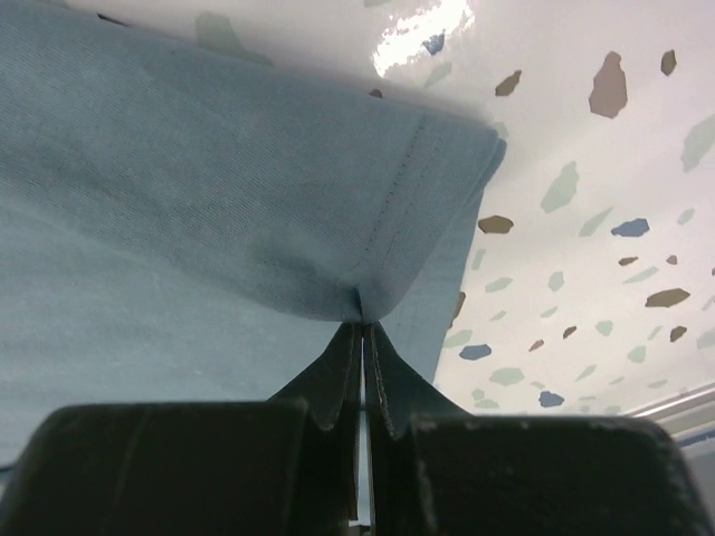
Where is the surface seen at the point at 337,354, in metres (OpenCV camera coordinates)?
(-0.007, 0.019, 0.107)

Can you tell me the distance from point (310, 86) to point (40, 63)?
70 mm

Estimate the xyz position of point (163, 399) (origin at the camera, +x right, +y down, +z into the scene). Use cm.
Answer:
(-9.8, 6.0, 21.2)

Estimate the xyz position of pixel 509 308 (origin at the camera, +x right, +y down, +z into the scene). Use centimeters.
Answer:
(6.4, 1.5, 19.6)

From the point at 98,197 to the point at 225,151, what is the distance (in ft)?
0.150

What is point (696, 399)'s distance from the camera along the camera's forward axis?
27.1 centimetres

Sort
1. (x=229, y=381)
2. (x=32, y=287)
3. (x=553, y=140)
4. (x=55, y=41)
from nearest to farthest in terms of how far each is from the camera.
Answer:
(x=55, y=41) → (x=553, y=140) → (x=32, y=287) → (x=229, y=381)

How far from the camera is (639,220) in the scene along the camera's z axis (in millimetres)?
171

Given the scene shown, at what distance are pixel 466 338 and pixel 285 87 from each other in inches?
5.38

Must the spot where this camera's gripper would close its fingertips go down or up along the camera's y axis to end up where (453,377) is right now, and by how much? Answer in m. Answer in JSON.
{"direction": "down", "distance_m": 0.035}

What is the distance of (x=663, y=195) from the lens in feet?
0.540

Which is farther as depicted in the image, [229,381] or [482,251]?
[229,381]

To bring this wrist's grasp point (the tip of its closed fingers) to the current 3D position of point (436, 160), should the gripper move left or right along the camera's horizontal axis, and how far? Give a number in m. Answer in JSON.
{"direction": "right", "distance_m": 0.024}

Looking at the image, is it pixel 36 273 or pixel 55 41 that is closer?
pixel 55 41

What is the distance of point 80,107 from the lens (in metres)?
0.122

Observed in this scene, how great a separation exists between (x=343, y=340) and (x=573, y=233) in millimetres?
107

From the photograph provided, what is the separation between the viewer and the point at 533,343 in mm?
215

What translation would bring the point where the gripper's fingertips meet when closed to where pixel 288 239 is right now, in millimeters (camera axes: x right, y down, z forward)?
(-26, -31, 7)

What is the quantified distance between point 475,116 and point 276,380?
14.6 cm

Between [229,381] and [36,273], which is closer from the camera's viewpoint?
[36,273]

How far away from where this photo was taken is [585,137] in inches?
5.70

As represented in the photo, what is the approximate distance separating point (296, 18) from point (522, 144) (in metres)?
0.079

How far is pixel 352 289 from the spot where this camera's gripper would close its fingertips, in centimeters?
2.2

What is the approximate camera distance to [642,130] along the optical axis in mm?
145

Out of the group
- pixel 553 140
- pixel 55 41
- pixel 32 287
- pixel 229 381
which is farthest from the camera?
pixel 229 381

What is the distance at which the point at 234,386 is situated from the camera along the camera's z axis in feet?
0.693

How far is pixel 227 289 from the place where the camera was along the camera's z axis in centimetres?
17.1
